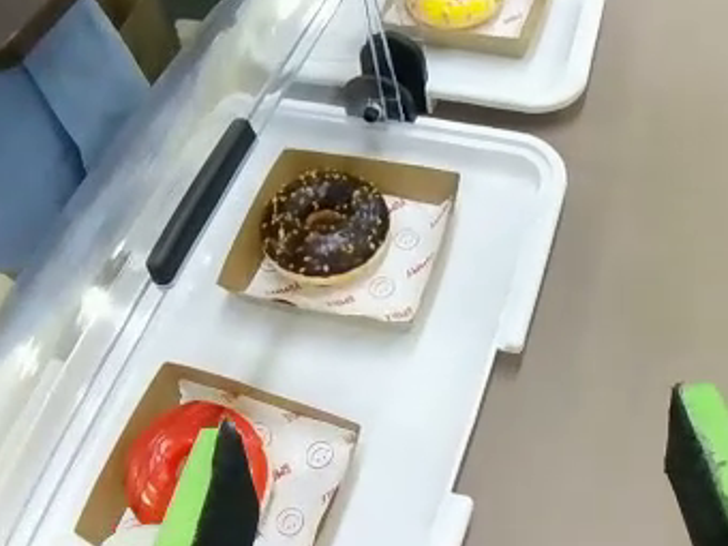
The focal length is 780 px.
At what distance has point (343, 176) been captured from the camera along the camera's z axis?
567 millimetres

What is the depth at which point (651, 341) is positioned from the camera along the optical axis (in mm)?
492

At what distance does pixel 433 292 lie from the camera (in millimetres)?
535

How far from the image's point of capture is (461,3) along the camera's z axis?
2.176ft

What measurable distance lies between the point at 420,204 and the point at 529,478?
222 mm

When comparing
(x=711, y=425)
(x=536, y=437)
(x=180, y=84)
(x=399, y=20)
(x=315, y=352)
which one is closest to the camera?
(x=711, y=425)

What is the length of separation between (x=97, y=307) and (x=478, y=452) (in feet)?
0.816

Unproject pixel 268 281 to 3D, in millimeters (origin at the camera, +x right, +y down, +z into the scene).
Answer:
(-68, 7, 552)

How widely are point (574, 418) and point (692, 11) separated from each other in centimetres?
42.8

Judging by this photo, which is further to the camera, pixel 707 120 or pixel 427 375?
pixel 707 120

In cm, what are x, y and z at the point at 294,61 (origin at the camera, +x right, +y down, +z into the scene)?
(-3.9, -11.7, 42.0)

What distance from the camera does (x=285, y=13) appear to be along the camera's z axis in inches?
17.34

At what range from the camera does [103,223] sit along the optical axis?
1.240ft

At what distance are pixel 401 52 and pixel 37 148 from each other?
41.4cm

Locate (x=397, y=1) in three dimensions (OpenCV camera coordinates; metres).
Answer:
(0.030, -0.252, 0.689)

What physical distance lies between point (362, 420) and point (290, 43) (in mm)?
236

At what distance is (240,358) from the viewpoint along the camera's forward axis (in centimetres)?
52.6

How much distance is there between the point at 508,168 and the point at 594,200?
0.069 metres

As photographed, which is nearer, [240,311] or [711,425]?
[711,425]

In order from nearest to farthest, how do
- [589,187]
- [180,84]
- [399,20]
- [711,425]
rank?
[711,425]
[180,84]
[589,187]
[399,20]

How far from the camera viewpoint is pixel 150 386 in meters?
0.489

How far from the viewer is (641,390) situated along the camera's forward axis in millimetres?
475
